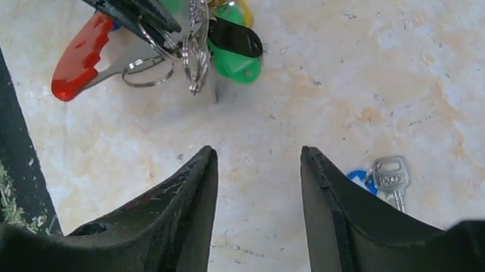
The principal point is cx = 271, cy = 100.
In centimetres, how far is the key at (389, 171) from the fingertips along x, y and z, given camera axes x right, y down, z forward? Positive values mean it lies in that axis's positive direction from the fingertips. (7.9, 2.5, 9.9)
